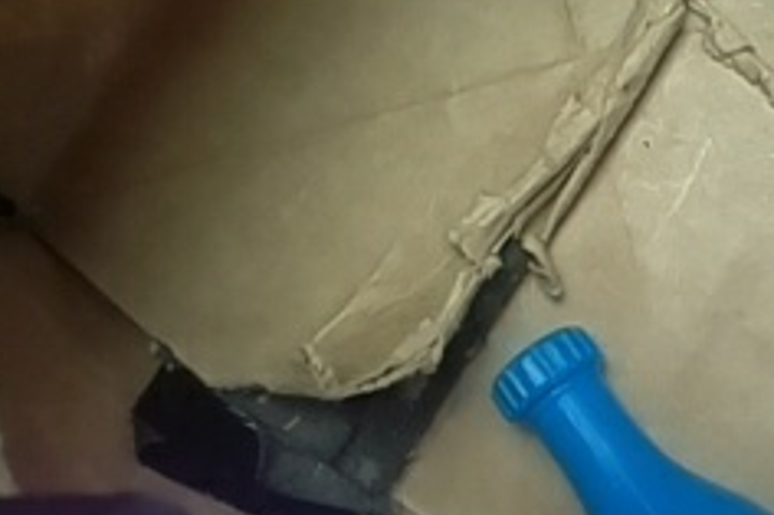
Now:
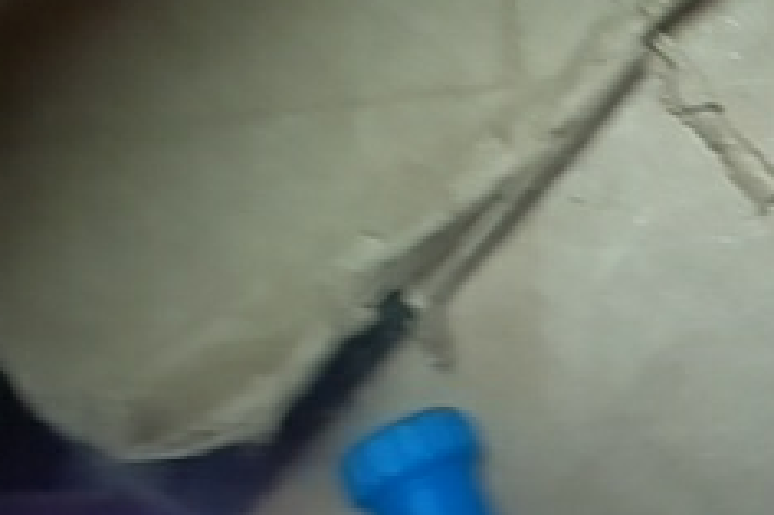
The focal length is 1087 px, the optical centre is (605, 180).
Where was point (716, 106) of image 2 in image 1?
[750, 48]
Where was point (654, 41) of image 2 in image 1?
[689, 2]
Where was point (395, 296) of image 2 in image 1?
[514, 244]
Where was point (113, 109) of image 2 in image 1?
[233, 134]
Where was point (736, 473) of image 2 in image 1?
out of view
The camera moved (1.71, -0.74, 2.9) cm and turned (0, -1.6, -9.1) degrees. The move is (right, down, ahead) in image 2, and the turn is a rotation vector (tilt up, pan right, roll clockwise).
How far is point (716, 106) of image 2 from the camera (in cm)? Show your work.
Same point in image 1: (750, 48)
Lens distortion: small
Corrected for the turn = (750, 48) rotated by (0, 1.6, 9.1) degrees = (800, 75)
Shift in x = 800 - 716 = 84 px
Pixels from centre = 800 - 605 = 195 px
Depth = (focal length * move right - pixels from centre * move ahead) / shift = (1087 * 1.71 - 195 * 2.9) / 84 = (1858.77 - 565.5) / 84 = 1293.27 / 84 = 15.4 cm
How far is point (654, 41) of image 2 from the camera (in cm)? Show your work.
Same point in image 1: (689, 2)
Lens distortion: small
Corrected for the turn = (689, 2) rotated by (0, 1.6, 9.1) degrees = (747, 19)
Shift in x = 747 - 654 = 93 px
Pixels from centre = 747 - 605 = 142 px
Depth = (focal length * move right - pixels from centre * move ahead) / shift = (1087 * 1.71 - 142 * 2.9) / 93 = (1858.77 - 411.8) / 93 = 1446.97 / 93 = 15.6 cm
